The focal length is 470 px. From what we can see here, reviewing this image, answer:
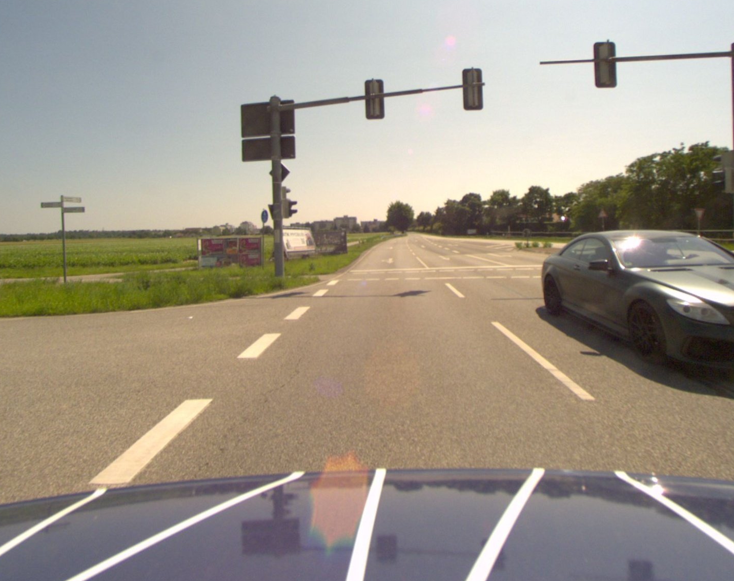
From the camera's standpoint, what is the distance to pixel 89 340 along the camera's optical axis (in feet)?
27.8

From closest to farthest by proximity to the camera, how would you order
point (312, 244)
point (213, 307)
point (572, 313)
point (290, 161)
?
1. point (572, 313)
2. point (213, 307)
3. point (290, 161)
4. point (312, 244)

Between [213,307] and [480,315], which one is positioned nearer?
[480,315]

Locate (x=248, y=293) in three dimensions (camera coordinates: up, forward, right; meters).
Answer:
(-0.04, 13.03, -3.25)

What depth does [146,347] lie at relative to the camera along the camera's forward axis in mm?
7720

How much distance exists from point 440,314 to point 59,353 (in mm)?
6484

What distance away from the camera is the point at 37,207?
16.9 meters

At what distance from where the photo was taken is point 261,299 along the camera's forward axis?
42.5 feet

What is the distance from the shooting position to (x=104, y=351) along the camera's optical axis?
7570 mm

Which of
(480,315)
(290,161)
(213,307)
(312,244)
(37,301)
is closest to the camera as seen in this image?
(480,315)

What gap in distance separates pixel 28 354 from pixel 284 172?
1030cm

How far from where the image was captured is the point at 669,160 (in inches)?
2798

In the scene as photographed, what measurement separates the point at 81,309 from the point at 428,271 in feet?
39.4

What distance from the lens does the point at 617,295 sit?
6026 mm

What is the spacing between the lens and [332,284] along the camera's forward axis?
16121mm

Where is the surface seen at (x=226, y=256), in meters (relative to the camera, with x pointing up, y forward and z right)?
(1.85, 24.77, -7.35)

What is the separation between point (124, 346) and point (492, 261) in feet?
59.7

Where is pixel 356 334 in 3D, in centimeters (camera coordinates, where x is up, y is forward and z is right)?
(-70, 781, -16)

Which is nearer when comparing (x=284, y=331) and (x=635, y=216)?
(x=284, y=331)

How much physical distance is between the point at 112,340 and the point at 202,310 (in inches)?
125

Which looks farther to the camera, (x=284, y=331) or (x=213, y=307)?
(x=213, y=307)

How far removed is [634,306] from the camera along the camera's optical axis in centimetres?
585

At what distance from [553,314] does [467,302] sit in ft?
7.57
